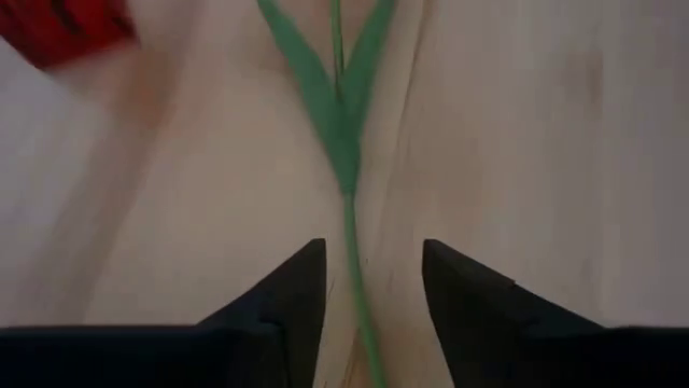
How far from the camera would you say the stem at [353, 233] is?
Around 16cm.

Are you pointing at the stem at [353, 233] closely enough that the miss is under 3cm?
Yes.

